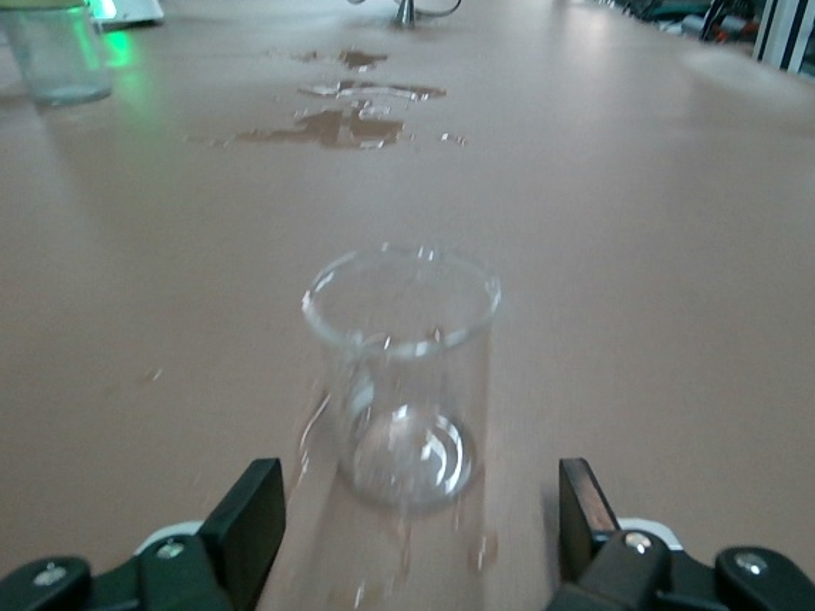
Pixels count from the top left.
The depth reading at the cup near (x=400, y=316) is 23.7 cm.
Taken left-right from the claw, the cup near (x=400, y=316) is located 1.3 cm left.
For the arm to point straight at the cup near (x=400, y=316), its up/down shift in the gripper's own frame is 3.2 cm up.
